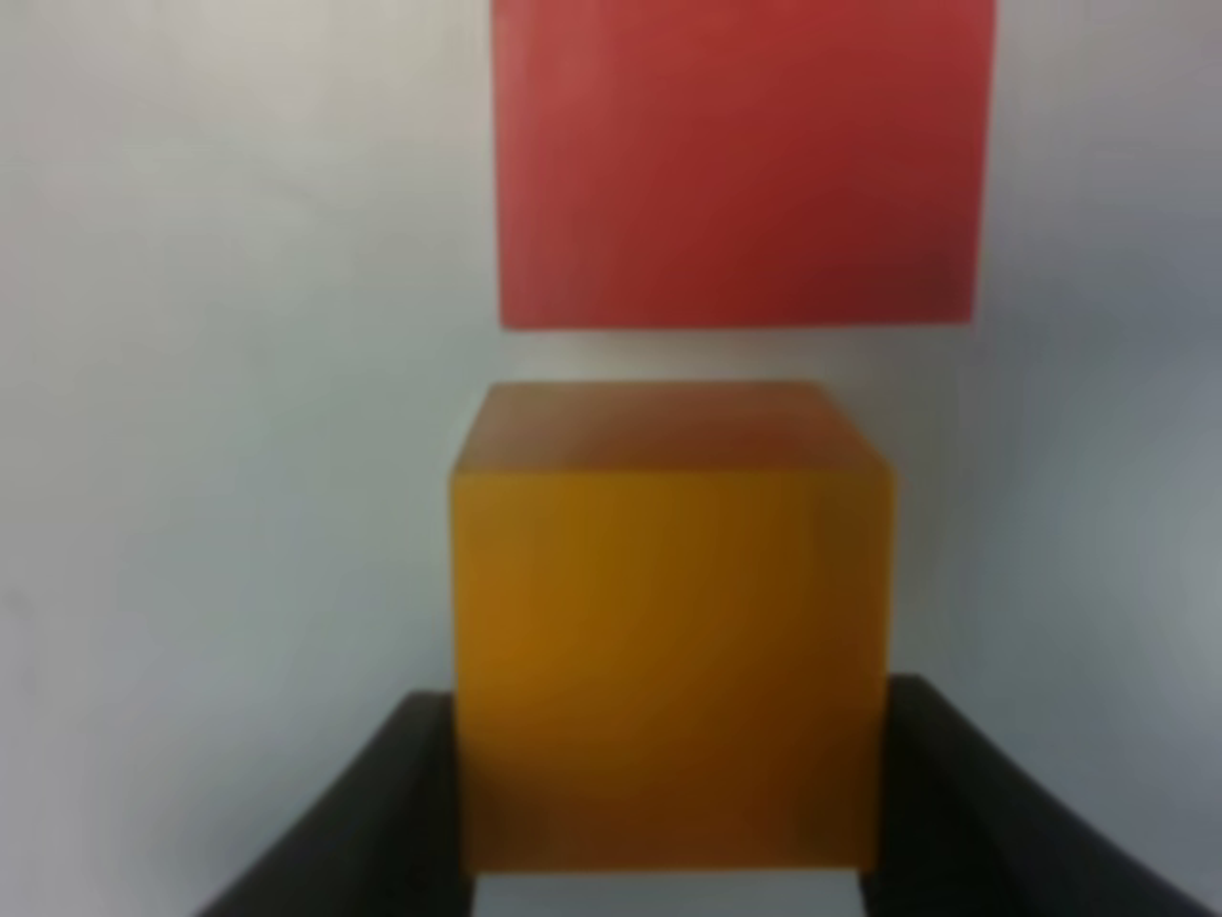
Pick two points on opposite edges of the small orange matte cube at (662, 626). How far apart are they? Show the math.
Actual size ≈ 3.9 cm
Edges: (458, 628), (887, 625)
Size in pixels = sqrt((887 - 458)^2 + (628 - 625)^2) = 429 px
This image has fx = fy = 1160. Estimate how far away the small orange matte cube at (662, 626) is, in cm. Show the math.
Distance = focal length * actual size / size in pixels = 1160 * 3.9 / 429 = 10.5 cm
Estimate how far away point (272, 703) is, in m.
0.144
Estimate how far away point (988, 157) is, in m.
0.130
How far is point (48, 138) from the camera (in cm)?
12.3
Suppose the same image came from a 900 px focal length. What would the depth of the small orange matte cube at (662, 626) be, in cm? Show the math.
Distance = focal length * actual size / size in pixels = 900 * 3.9 / 429 = 8.2 cm
